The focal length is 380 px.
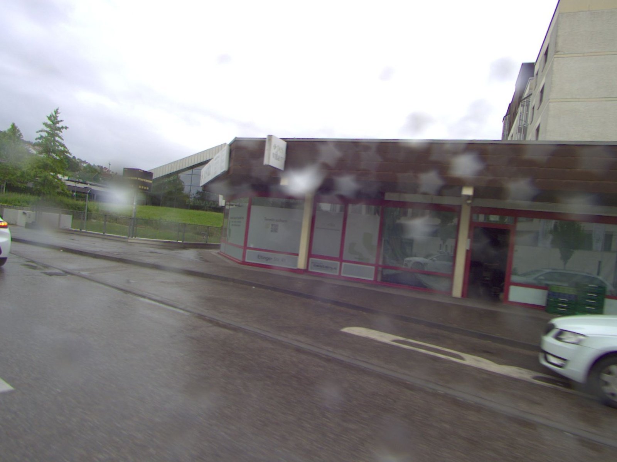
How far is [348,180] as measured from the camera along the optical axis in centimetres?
1078

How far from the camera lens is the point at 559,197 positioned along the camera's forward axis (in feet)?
31.6

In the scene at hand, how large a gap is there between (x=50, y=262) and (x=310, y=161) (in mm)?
7531

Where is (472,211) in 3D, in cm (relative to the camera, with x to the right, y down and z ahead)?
(491, -58, 1132)

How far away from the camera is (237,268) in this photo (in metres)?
12.4

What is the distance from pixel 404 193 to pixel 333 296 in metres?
4.77

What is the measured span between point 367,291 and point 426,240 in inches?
113

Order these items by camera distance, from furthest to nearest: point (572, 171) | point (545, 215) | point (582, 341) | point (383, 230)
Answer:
point (383, 230) → point (545, 215) → point (572, 171) → point (582, 341)

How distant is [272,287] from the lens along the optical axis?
31.0ft

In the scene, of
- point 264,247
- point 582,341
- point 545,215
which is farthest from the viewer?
point 264,247

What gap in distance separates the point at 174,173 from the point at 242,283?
74.1m

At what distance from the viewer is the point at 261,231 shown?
46.2 ft

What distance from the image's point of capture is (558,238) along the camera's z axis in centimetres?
1059

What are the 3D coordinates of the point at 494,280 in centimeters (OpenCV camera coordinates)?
(672, 174, 1357)

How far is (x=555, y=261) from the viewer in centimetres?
1057

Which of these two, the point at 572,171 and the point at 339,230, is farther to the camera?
the point at 339,230

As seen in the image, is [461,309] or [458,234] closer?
[461,309]

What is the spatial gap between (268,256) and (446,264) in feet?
20.3

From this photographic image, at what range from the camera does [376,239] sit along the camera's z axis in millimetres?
12425

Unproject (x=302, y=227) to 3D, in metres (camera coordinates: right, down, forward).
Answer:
(-0.21, -0.11, 13.19)

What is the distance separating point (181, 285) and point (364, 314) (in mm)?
4256

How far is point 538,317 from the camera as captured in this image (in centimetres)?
938
